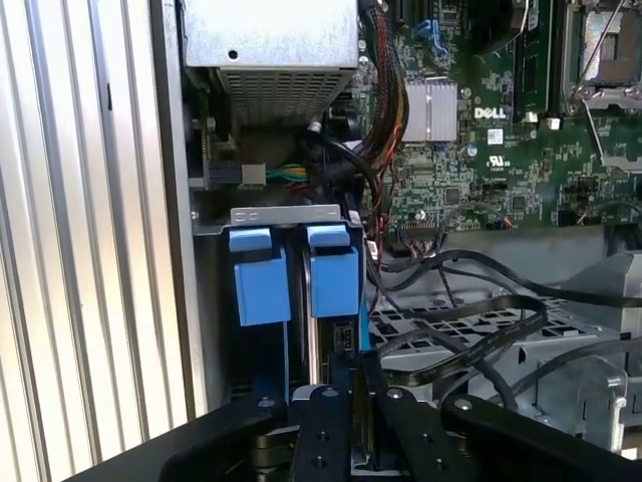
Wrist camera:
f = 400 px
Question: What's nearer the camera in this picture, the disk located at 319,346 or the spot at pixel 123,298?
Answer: the disk located at 319,346

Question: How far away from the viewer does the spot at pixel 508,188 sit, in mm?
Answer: 319 mm

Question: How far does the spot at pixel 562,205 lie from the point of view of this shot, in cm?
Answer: 33.0 cm

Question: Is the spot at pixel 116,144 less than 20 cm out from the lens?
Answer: no

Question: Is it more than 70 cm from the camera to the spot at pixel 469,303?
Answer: no

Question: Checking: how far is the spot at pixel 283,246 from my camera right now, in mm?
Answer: 170 mm

